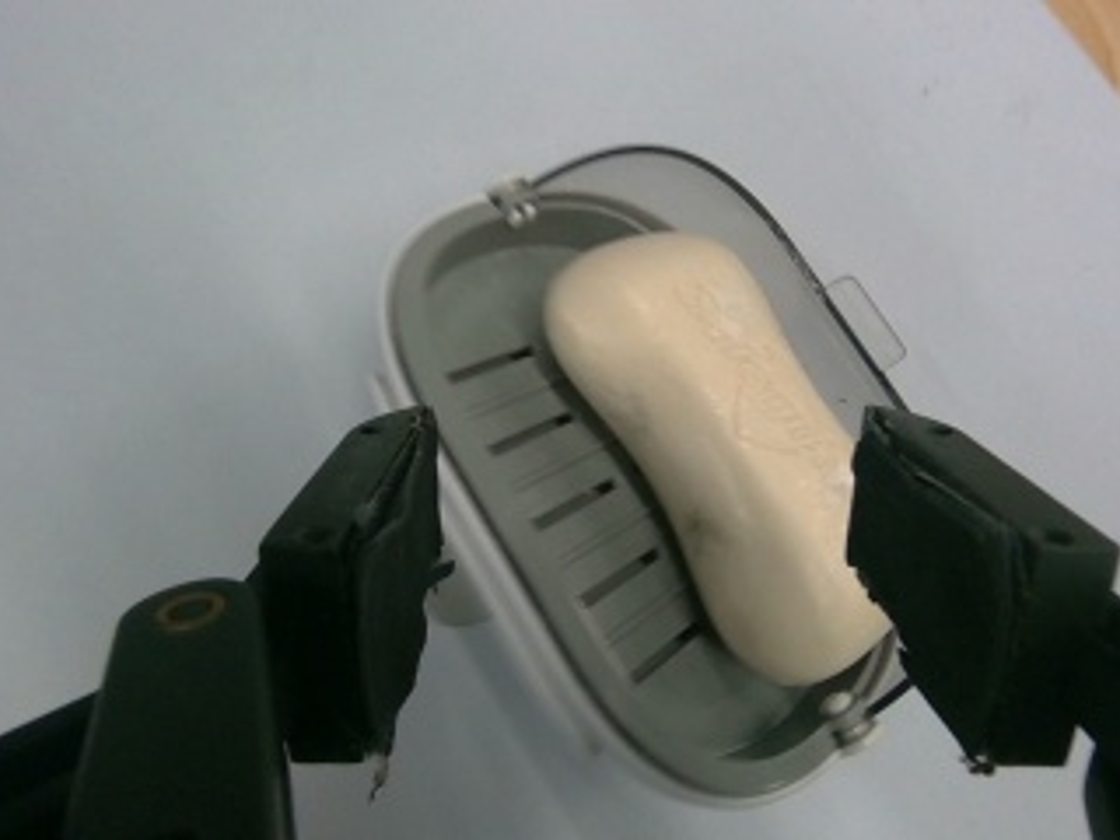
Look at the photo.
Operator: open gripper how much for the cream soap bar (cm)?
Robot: 3.7 centimeters
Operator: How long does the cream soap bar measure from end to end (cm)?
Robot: 9.1 centimeters
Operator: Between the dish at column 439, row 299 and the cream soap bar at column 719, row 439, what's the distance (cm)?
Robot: 6.2 centimeters
